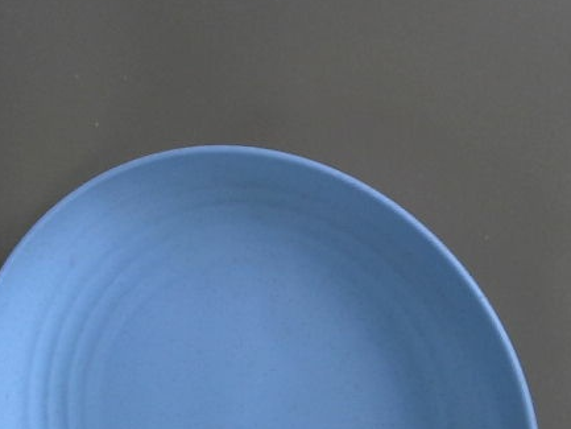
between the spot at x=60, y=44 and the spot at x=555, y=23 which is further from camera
The spot at x=60, y=44
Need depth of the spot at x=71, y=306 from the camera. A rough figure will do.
27 cm
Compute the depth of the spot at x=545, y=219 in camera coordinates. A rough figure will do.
22 cm
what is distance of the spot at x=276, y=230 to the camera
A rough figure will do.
25 cm
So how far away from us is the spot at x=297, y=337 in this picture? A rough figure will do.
25 cm
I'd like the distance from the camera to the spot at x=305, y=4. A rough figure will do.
25 cm
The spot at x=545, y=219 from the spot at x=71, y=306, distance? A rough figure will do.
20 cm
